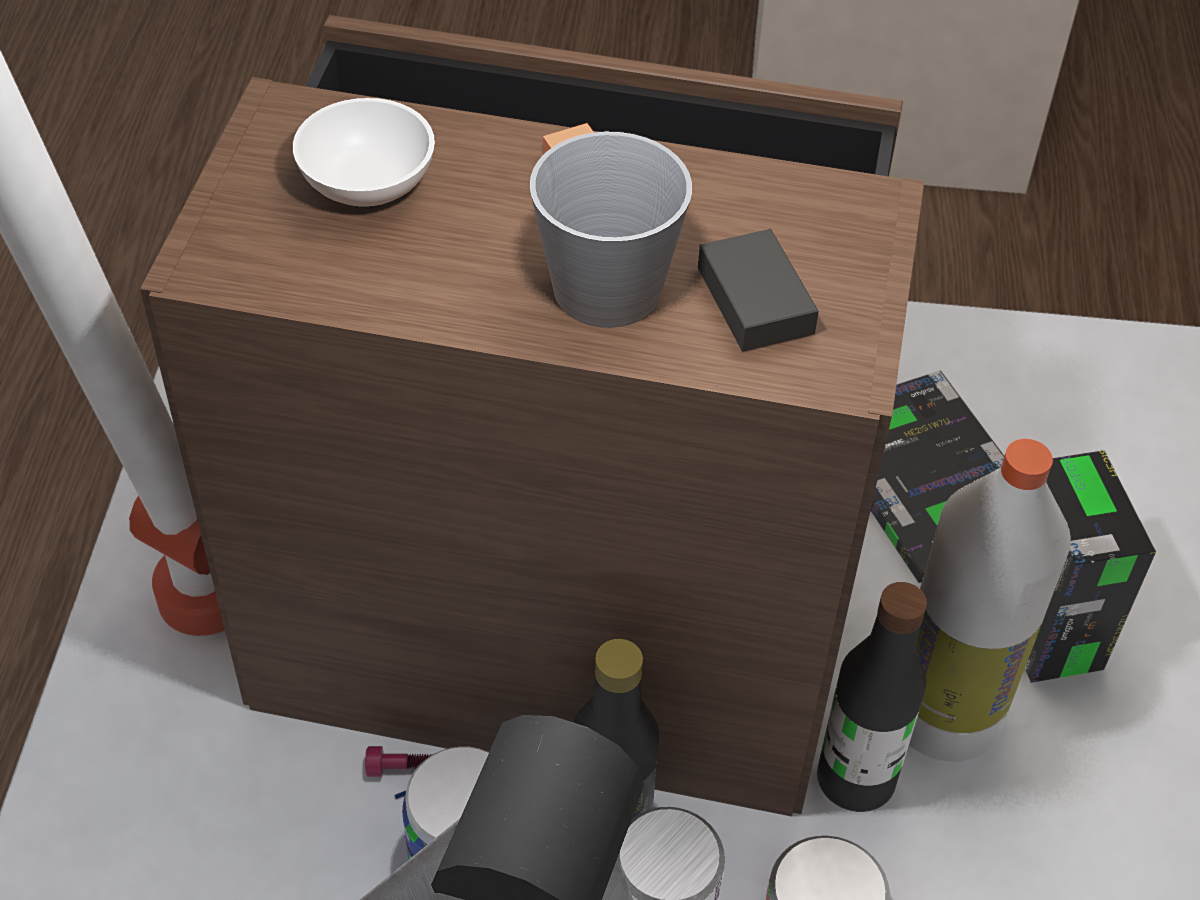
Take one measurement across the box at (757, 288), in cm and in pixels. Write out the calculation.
Physical size ≈ 4.9 cm
Edge pixels: (720, 308), (794, 269)
Size in the image = √((794 - 720)² + (308 - 269)²) = 84 px
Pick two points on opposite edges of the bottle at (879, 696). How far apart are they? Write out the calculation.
Physical size ≈ 5.8 cm
Edge pixels: (837, 684), (919, 708)
Size in the image = √((919 - 837)² + (708 - 684)²) = 85 px
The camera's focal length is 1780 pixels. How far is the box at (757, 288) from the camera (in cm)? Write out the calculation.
Distance = focal length · physical size / size in the image = 1780 · 4.9 / 84 = 103.8 cm
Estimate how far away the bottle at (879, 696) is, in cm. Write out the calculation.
Distance = focal length · physical size / size in the image = 1780 · 5.8 / 85 = 121.5 cm
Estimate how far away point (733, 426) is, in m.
1.00
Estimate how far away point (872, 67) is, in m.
2.54
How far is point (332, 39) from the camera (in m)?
1.22
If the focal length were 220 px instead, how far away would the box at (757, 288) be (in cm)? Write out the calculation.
Distance = focal length · physical size / size in the image = 220 · 4.9 / 84 = 12.8 cm
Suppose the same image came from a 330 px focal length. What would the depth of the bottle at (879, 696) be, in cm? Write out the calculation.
Distance = focal length · physical size / size in the image = 330 · 5.8 / 85 = 22.5 cm
